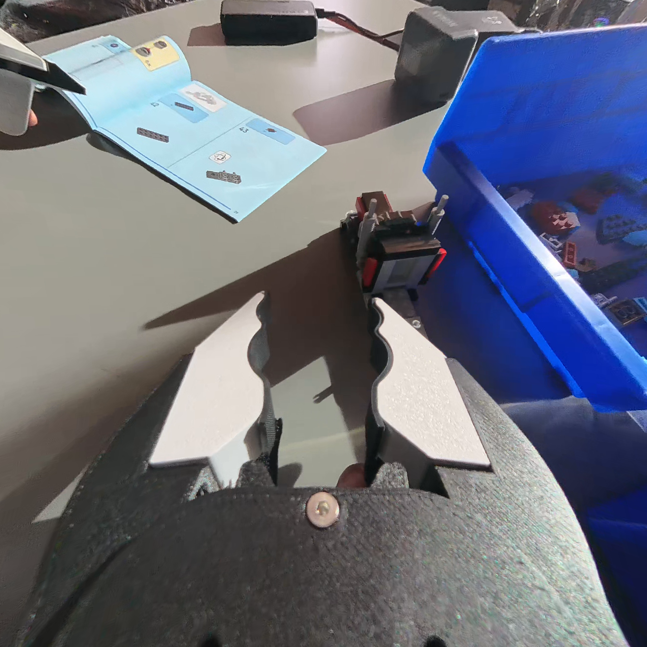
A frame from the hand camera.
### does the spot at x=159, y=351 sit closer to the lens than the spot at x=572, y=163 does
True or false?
true

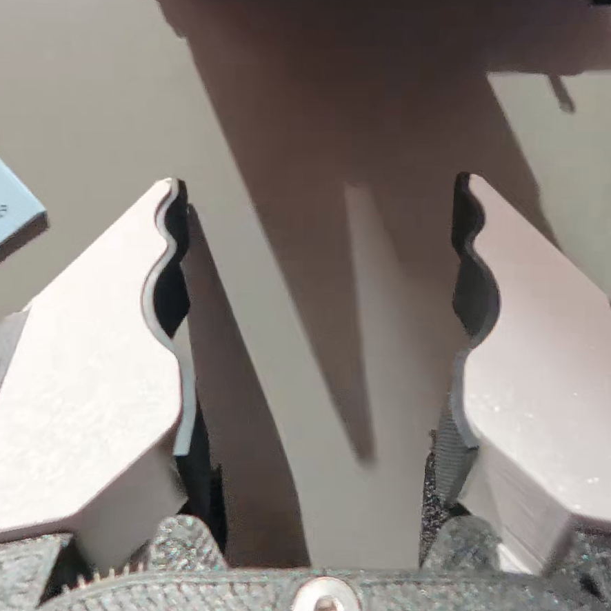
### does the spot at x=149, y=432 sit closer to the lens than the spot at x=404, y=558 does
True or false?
true

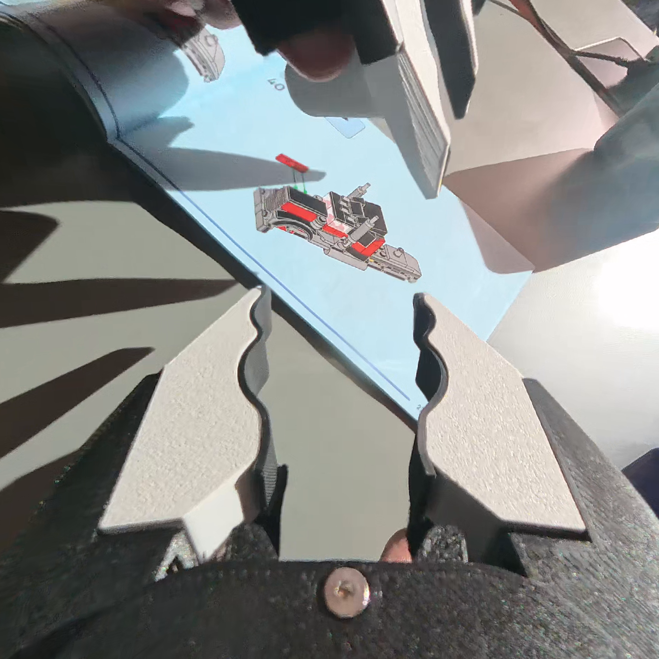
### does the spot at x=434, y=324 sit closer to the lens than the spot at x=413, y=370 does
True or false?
true

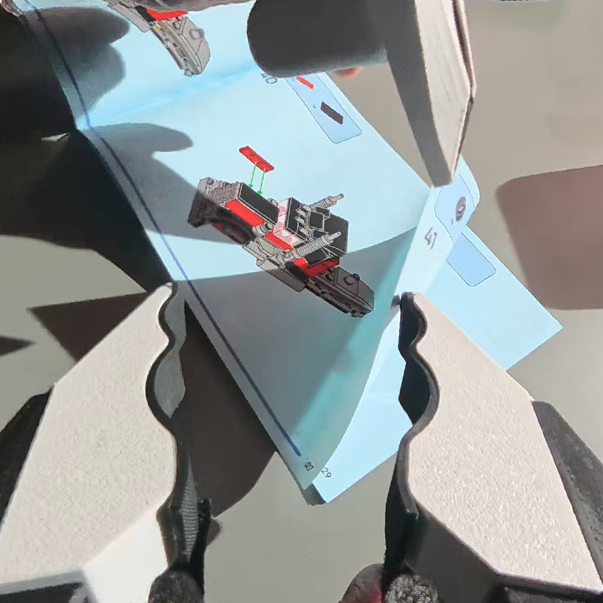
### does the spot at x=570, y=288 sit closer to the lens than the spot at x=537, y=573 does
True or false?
false

